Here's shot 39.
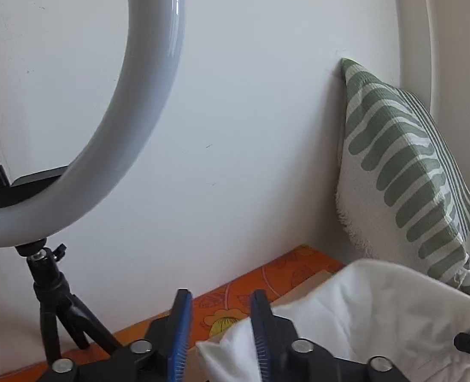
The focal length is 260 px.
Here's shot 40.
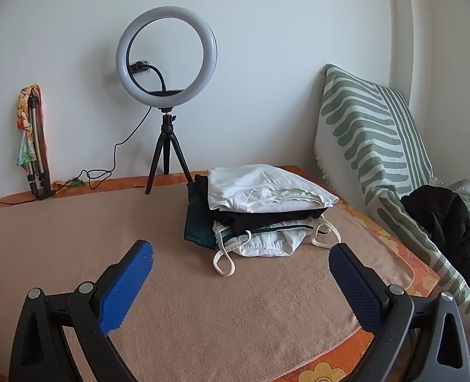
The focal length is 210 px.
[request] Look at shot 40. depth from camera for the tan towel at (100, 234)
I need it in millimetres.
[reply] Close to 364 mm.
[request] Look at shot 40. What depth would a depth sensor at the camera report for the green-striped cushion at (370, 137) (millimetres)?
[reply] The camera is 569 mm from the green-striped cushion at (370, 137).
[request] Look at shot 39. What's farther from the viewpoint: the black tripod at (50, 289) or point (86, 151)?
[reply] Farther: the black tripod at (50, 289)
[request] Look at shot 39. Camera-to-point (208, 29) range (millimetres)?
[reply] Roughly 293 mm from the viewpoint.
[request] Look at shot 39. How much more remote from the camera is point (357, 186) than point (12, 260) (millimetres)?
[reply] Depth difference is 293 mm.
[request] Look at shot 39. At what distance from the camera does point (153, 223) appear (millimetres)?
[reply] About 317 mm from the camera.
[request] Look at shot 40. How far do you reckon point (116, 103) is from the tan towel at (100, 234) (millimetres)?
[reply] My estimate is 362 mm.
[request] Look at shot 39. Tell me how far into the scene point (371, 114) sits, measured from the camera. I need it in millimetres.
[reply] 465 mm, roughly.
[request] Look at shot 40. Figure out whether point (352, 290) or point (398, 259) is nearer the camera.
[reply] Going with point (352, 290).
